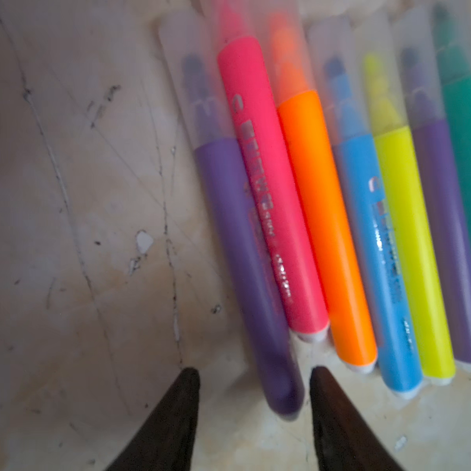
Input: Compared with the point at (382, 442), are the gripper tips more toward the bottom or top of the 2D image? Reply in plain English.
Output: The gripper tips are closer to the top edge than the point at (382, 442).
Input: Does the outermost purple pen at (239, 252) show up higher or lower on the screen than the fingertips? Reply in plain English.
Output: In the photo, the outermost purple pen at (239, 252) appears higher than the fingertips.
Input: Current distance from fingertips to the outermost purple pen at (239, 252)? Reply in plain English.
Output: From the end effector fingertips to the outermost purple pen at (239, 252) it is 1.8 in.
